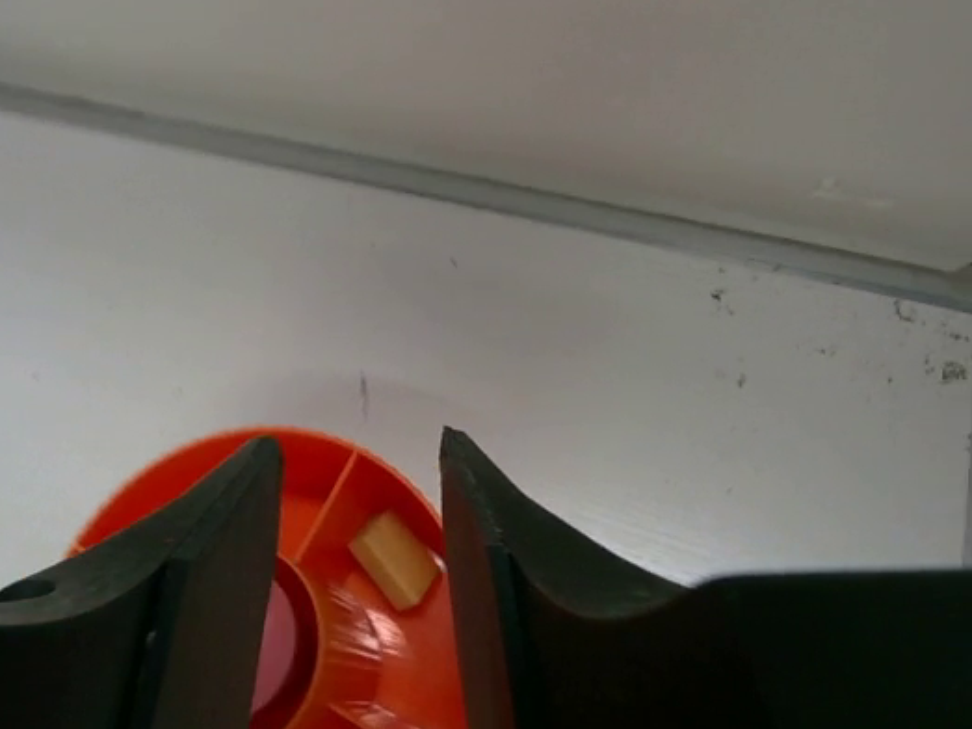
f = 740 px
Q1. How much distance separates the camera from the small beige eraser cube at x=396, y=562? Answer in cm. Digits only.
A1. 25.3

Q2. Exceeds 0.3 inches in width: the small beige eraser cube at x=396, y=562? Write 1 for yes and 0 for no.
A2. 1

